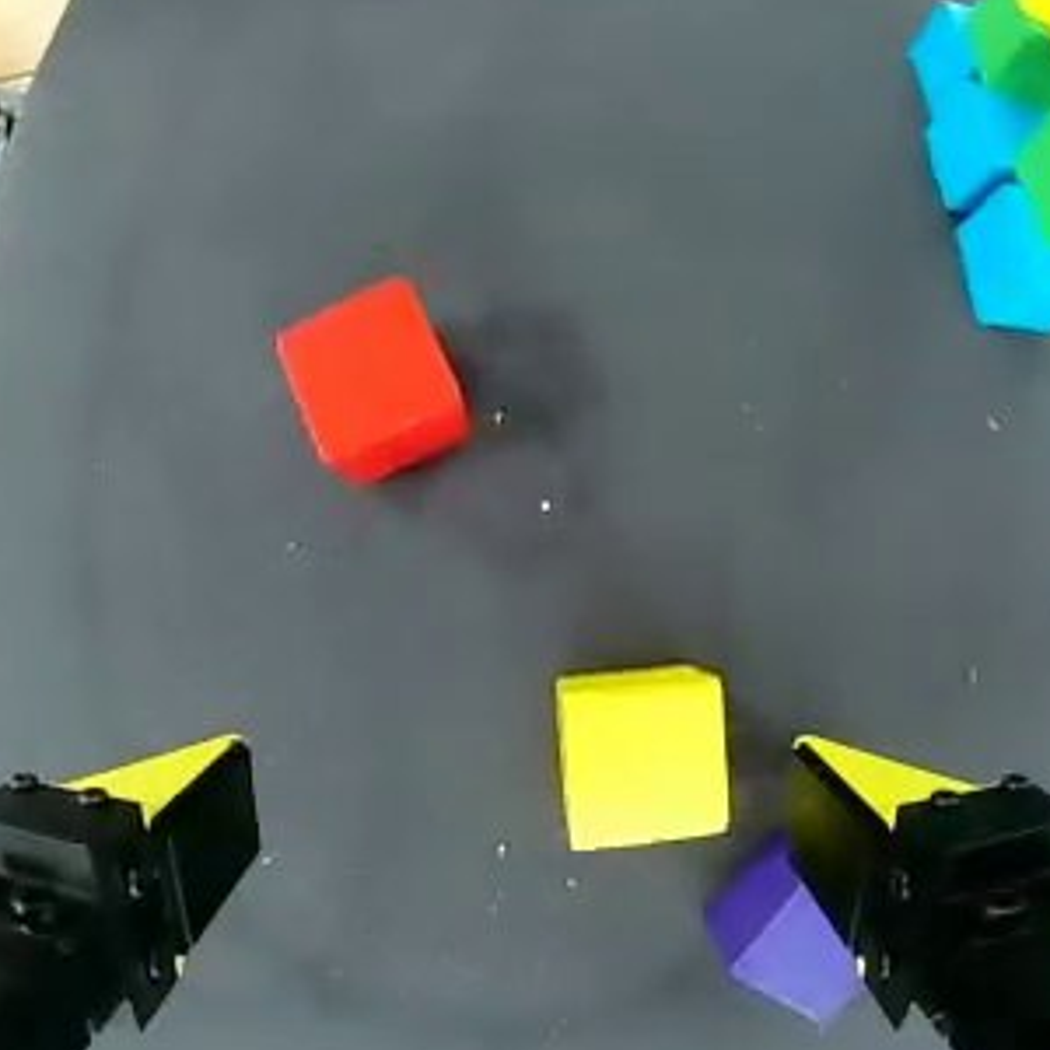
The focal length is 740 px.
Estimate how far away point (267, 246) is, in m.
0.177
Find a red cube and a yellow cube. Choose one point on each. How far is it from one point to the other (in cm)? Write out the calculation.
Red cube: pixel (365, 365), depth ≈ 14.0 cm
Yellow cube: pixel (638, 733), depth ≈ 12.8 cm
Difference across the image ≈ 8.5 cm
Depth difference = 14.0 − 12.8 = 1.2 cm
Straight-line distance = √(difference across the image² + depth difference²) = √(8.5² + 1.2²) = 8.6 cm
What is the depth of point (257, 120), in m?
0.185
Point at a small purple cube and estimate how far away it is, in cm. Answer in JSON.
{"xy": [778, 943], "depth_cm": 12.2}
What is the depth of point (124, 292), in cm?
17.5
